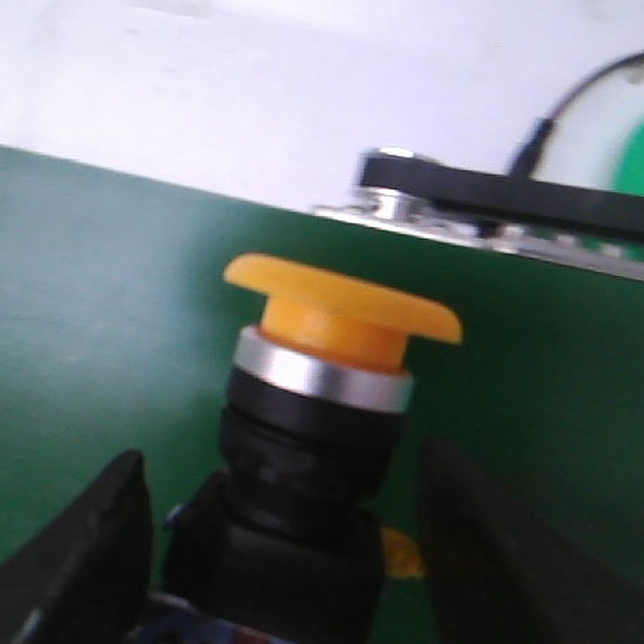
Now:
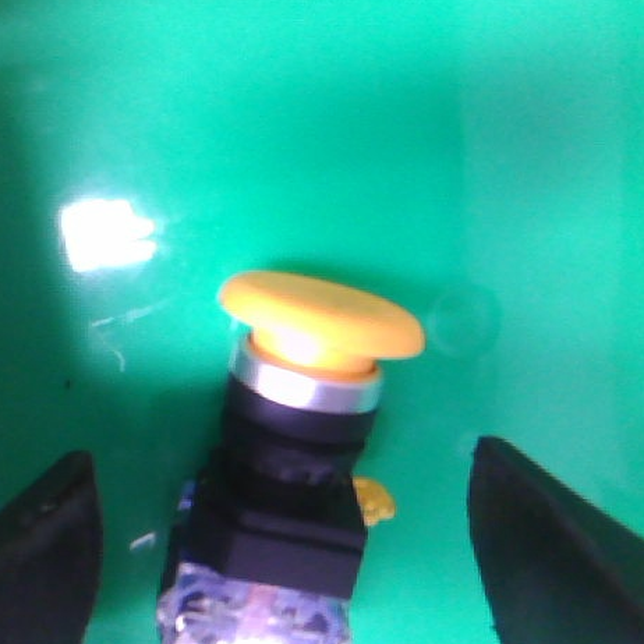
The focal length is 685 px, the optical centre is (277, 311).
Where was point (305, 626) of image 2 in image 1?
out of view
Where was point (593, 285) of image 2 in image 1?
out of view
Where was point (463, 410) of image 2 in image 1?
out of view
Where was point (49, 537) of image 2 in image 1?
on the gripper
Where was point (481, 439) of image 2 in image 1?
on the gripper
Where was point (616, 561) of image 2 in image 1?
on the gripper
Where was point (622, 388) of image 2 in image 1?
out of view
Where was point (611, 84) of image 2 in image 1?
out of view
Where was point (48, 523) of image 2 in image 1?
on the gripper
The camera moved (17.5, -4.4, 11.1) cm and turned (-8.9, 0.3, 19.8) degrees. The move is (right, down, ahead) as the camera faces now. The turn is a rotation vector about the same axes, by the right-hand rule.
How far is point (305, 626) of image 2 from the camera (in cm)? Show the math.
Same point in image 1: out of view, so can't triangulate
Estimated depth ≈ 12.8 cm
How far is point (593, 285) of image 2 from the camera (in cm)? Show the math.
Same point in image 1: out of view, so can't triangulate
Estimated depth ≈ 15.2 cm
